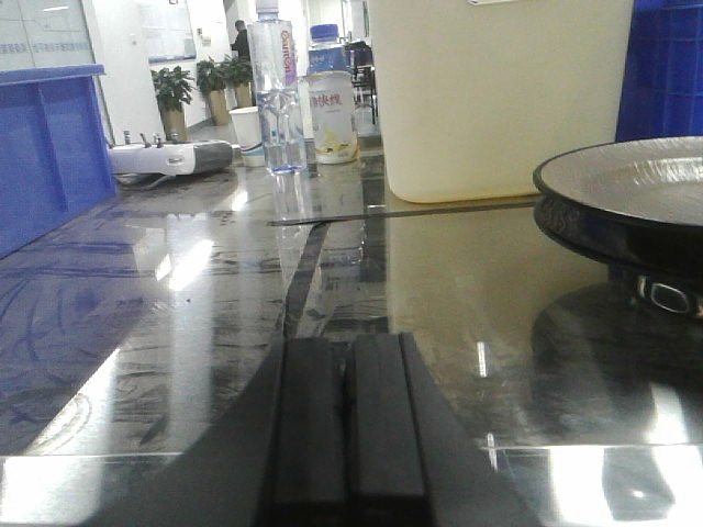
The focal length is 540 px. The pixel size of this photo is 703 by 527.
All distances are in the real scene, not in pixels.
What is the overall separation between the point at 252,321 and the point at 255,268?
0.092 m

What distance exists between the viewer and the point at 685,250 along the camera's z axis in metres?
0.244

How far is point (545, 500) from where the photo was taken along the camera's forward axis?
0.200 meters

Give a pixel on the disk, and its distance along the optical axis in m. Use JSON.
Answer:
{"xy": [632, 187], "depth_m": 0.368}

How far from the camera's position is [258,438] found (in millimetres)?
80

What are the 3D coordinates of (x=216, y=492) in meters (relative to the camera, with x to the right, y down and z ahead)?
(-0.015, 0.031, 0.068)

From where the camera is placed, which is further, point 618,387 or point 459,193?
point 459,193

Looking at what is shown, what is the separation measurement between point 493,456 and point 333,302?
16.9 centimetres

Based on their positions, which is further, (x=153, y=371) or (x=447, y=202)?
(x=447, y=202)

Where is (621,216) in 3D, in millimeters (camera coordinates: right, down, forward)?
(134, -12, 260)

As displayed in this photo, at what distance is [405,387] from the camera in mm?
92

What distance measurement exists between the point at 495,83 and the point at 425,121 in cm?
7.0

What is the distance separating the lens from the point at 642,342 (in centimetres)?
28.8

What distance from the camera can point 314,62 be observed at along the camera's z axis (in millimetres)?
749

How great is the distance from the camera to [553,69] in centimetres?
49.0

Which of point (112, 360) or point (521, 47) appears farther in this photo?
point (521, 47)

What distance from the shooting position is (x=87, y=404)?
0.939 ft

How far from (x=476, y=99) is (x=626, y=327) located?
27.2cm
